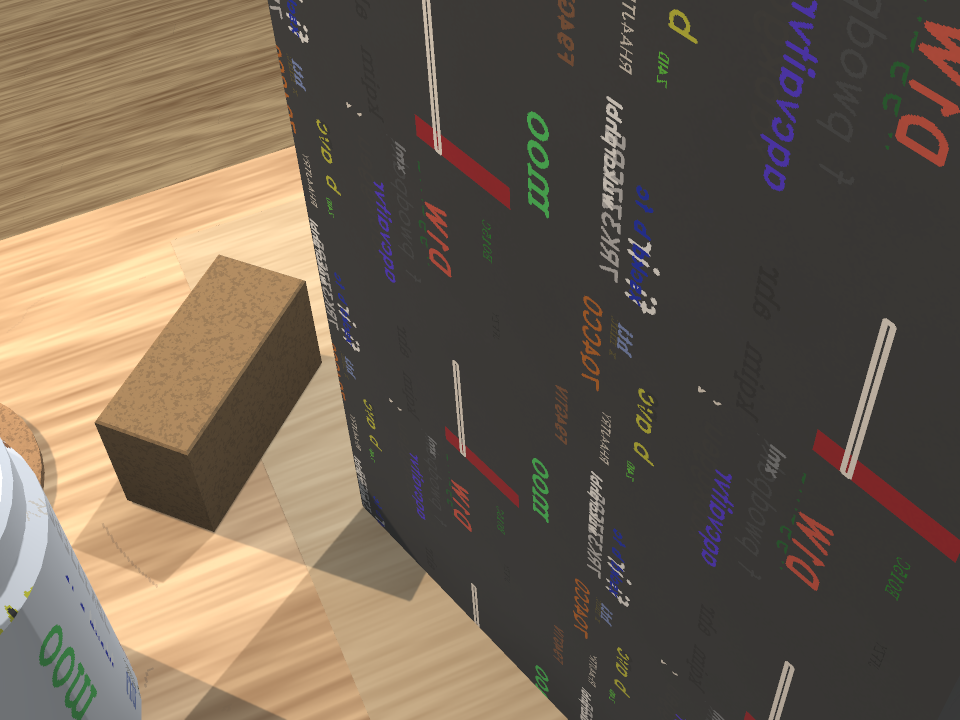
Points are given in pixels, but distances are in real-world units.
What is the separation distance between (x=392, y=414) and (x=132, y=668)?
126mm

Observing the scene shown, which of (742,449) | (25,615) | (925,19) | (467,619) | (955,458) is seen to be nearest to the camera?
(925,19)

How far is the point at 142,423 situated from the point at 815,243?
28.8 cm

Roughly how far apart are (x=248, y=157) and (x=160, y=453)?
1.595 meters

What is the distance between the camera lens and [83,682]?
37.4 centimetres

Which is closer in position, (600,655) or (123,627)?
(600,655)

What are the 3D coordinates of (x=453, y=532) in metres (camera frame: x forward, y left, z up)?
(0.415, 0.008, -0.051)

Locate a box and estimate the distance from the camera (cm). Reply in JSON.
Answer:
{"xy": [212, 392], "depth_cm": 45.2}

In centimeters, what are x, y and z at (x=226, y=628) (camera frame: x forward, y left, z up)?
(45.1, 8.2, -8.7)

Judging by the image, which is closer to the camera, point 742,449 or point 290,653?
point 742,449

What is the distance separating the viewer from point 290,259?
0.553 m

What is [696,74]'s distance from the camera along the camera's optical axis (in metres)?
0.209

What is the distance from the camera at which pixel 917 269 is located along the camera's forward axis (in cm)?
19.3

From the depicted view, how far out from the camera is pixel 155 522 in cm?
47.7

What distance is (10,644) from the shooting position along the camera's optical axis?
1.097ft

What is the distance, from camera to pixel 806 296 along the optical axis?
0.217m

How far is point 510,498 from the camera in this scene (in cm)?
36.3
